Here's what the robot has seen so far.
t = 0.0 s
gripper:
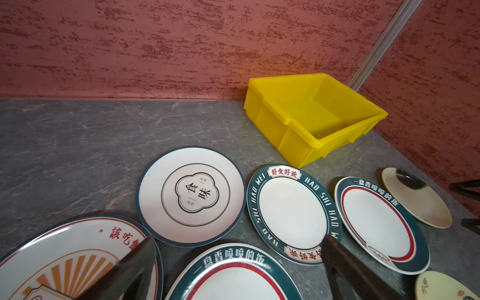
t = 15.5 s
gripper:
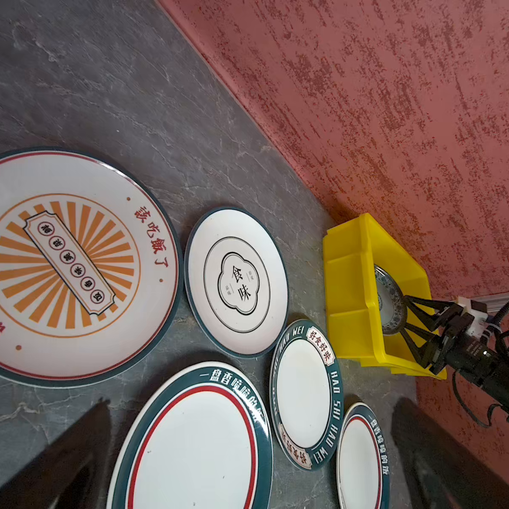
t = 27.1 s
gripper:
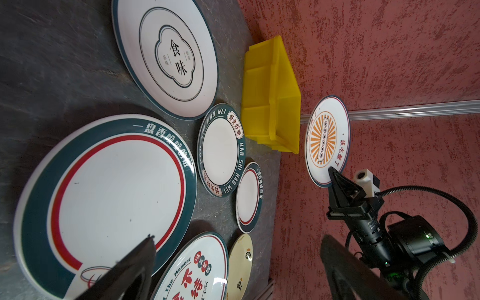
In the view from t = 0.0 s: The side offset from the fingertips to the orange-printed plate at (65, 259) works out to twenty-one centimetres to the left.
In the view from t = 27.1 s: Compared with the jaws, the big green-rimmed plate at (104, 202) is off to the left.
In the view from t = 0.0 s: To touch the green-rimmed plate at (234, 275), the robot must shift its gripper zero centimetres to the left, sixteen centimetres down and seven centimetres forward.
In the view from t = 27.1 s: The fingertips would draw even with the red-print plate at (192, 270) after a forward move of eleven centimetres.
